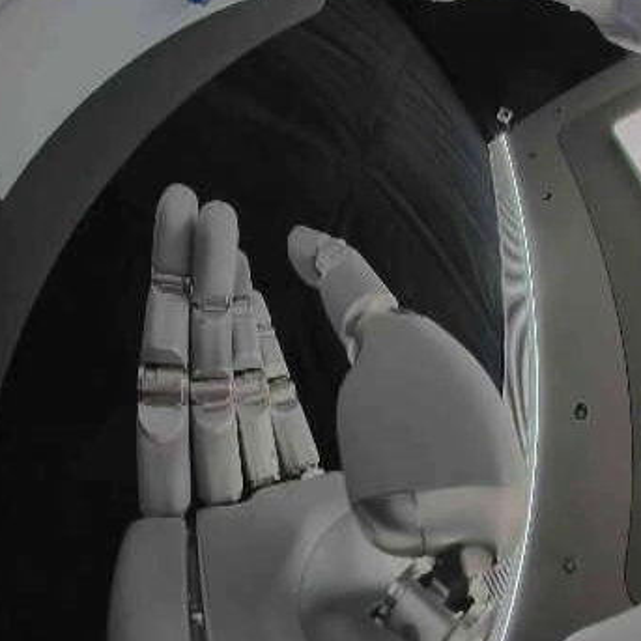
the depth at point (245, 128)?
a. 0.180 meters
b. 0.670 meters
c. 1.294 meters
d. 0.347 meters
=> d
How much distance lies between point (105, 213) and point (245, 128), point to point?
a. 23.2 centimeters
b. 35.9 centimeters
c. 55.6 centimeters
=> a
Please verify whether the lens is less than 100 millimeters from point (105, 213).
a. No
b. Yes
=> a
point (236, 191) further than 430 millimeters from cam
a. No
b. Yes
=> a
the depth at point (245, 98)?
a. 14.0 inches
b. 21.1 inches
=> a
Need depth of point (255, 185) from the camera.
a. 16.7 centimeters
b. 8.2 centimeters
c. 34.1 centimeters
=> c
